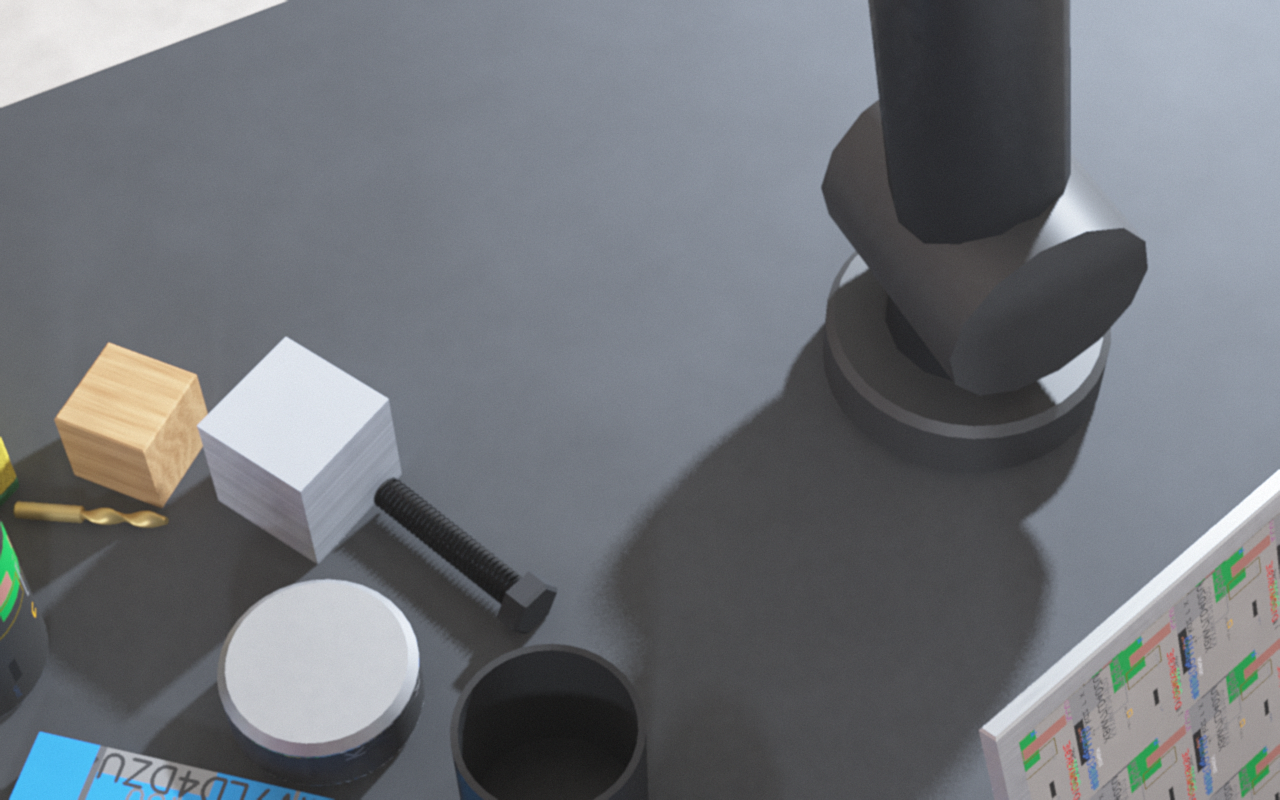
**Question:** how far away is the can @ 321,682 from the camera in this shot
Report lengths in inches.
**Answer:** about 40.1 inches

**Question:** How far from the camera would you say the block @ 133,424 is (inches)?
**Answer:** about 42.7 inches

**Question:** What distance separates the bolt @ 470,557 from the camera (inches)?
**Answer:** about 42.2 inches

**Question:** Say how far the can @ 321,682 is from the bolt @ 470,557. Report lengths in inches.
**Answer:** about 3.6 inches

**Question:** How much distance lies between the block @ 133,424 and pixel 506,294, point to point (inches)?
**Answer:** about 7.8 inches

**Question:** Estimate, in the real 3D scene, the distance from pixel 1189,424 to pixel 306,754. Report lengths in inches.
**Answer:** about 17.0 inches

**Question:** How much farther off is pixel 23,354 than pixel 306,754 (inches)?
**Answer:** about 6.4 inches

